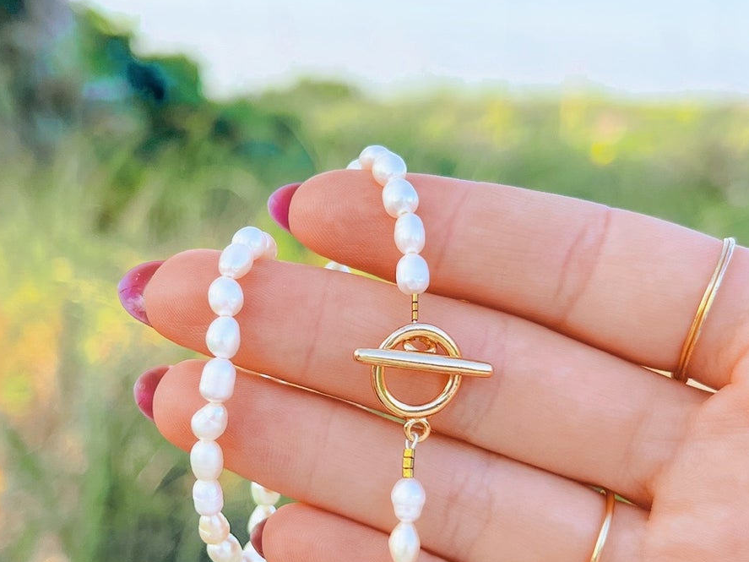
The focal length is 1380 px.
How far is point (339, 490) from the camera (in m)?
0.20
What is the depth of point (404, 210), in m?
0.18
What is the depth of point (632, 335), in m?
0.20
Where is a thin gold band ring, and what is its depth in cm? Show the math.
Location: (703, 310)
Edge pixels: (675, 380), (730, 236)
Apparent size = sqrt((730 - 675)^2 + (380 - 236)^2) = 154 px
Physical size ≈ 2.1 cm
Depth = focal length * physical size / apparent size = 1380 * 2.1 / 154 = 18.8 cm
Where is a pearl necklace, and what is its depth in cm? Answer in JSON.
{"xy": [398, 548], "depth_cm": 18.6}
